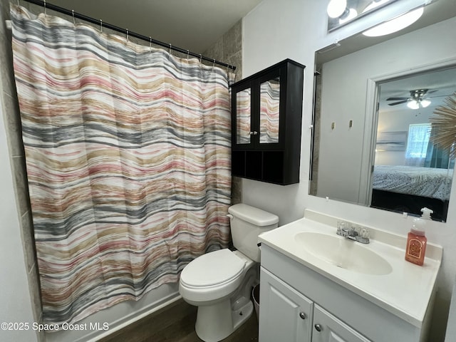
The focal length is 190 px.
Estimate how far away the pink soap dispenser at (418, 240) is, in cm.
80.1
